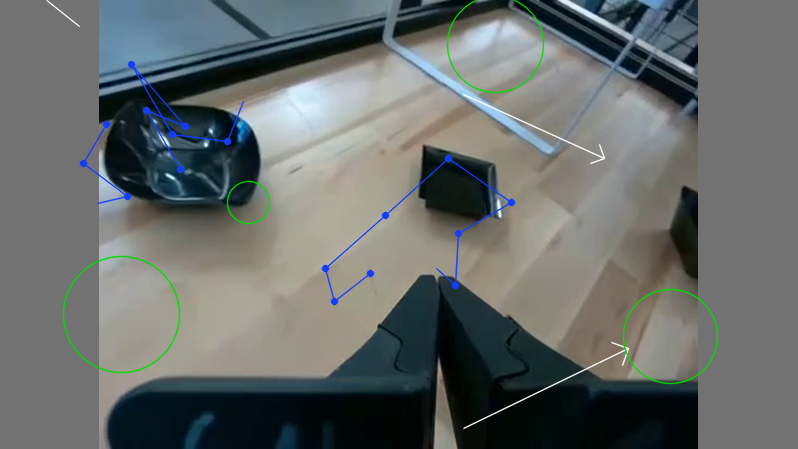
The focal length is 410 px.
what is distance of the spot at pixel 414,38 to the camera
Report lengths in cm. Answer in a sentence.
The spot at pixel 414,38 sits about 48.2 cm away.
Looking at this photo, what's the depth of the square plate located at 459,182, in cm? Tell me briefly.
Roughly 31.9 cm.
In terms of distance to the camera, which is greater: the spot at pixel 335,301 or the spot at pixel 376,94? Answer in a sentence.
That would be the spot at pixel 376,94.
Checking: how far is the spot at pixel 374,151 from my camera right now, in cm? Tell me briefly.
Estimated at 32.7 cm.
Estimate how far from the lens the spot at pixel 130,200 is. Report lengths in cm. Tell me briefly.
Approximately 24.2 cm.
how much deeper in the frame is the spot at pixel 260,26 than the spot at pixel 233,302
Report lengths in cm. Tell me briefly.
Estimated 188.8 cm.
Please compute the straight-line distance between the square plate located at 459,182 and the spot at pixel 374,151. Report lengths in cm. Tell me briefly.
Best guess: 7.3 cm.
